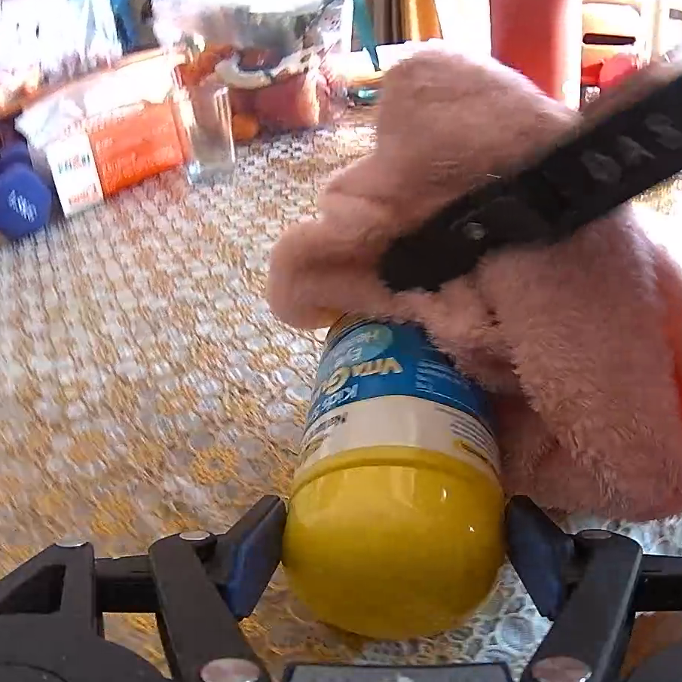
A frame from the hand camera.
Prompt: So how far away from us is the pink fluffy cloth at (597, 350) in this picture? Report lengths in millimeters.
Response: 137

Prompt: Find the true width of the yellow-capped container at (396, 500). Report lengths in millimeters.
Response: 51

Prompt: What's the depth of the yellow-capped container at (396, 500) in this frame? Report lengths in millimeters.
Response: 122

